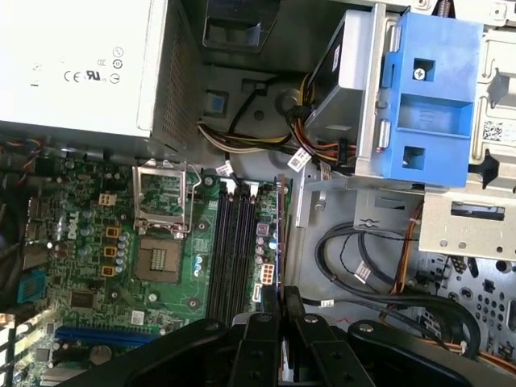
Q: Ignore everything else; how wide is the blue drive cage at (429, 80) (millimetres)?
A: Approx. 41 millimetres
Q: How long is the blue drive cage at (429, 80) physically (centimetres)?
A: Approx. 8 centimetres
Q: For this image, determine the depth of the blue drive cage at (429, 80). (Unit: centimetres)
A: Approx. 16 centimetres
